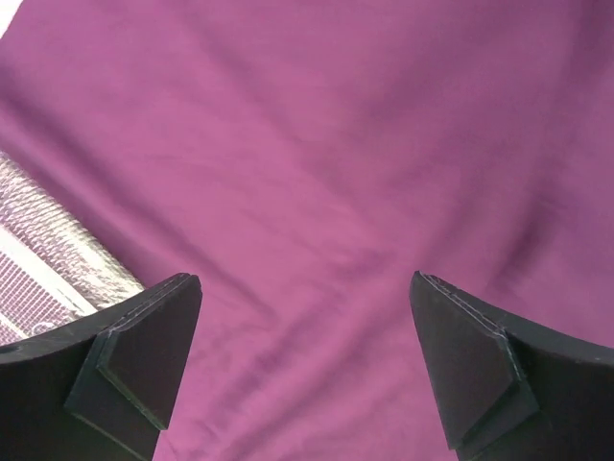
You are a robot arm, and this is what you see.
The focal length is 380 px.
<question>Ignoring left-right and up-down, how far ahead of the fingers along the gripper's pointing direction is the cloth near 299,154?
(1) 0.034 m
(2) 0.147 m
(3) 0.071 m
(4) 0.017 m</question>
<answer>2</answer>
